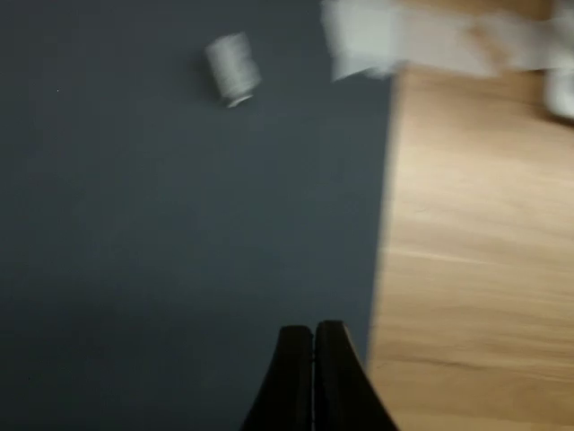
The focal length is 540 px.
Q: distance camera the surface at <429, 74>
A rough figure will do. Don't use digits.
A: three hundred four millimetres
Q: distance camera the surface at <335, 275>
A rough figure will do. Don't use digits.
A: two hundred eighty-eight millimetres
Q: distance camera the surface at <369, 218>
A rough figure will do. Don't use digits.
A: two hundred ninety-three millimetres
Q: distance camera the surface at <331, 304>
A rough figure will do. Don't use digits.
A: two hundred eighty-seven millimetres
Q: distance camera the surface at <533, 243>
A rough figure will do. Don't use digits.
A: three hundred seventeen millimetres
Q: distance camera the surface at <205, 149>
A rough figure will do. Don't use digits.
A: two hundred seventy-three millimetres
Q: What depth would a depth sensor at the camera report for the surface at <434, 380>? A rough figure will do. Don't use digits.
A: three hundred one millimetres
